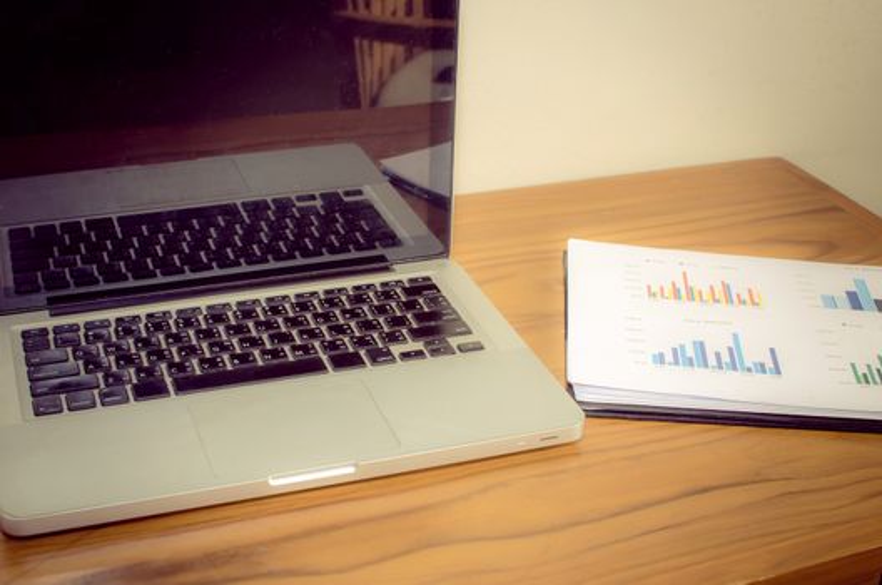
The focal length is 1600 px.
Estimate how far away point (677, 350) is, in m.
0.98
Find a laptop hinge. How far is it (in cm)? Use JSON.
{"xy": [211, 284], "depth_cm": 99.7}
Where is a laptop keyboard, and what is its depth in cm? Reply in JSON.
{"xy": [238, 345], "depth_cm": 94.2}
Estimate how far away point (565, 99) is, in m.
1.18
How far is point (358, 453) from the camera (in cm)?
87.1
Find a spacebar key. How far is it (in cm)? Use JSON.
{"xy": [249, 375], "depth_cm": 92.0}
